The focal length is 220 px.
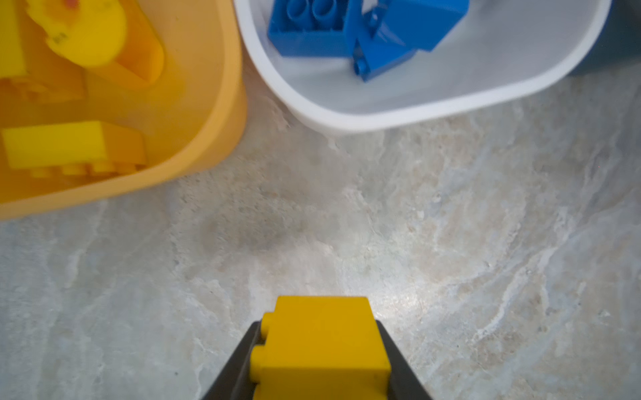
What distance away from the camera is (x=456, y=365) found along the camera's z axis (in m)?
0.17

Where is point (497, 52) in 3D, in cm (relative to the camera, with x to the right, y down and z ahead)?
(11.4, -9.0, 14.0)

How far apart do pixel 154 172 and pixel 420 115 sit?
0.360 ft

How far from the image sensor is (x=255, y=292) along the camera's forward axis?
0.16 m

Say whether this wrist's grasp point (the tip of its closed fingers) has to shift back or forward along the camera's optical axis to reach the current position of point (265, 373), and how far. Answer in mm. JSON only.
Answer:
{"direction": "back", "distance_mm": 29}

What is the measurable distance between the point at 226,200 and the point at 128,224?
6.8 cm

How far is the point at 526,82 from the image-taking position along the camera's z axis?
9.5 cm

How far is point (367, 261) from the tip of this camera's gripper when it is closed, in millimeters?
82

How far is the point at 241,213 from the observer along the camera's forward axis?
0.16 meters

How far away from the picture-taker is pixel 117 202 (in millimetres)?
152

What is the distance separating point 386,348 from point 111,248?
18.2cm

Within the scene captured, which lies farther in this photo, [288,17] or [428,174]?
[428,174]

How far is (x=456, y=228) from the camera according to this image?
16.8cm

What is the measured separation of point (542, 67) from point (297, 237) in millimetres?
152

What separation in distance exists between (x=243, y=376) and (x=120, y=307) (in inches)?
5.80

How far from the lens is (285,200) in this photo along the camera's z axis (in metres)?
0.16

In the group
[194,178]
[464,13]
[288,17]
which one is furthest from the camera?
[194,178]

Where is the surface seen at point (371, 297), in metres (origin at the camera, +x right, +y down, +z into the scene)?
(0.042, 0.064, 0.167)

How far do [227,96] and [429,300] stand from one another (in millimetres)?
181

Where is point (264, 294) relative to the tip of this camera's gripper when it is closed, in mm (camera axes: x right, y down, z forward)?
(-36, 9, 68)

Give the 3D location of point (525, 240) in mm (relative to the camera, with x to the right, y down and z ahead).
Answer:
(161, 25, 172)

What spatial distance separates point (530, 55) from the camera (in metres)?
0.11

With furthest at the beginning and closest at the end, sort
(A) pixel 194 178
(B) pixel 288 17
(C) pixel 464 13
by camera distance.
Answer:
(A) pixel 194 178
(B) pixel 288 17
(C) pixel 464 13

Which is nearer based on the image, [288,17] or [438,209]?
[288,17]

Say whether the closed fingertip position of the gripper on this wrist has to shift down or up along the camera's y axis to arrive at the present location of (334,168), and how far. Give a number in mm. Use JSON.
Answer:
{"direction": "up", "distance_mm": 75}

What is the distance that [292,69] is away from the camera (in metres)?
0.15

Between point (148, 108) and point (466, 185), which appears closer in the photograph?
point (148, 108)
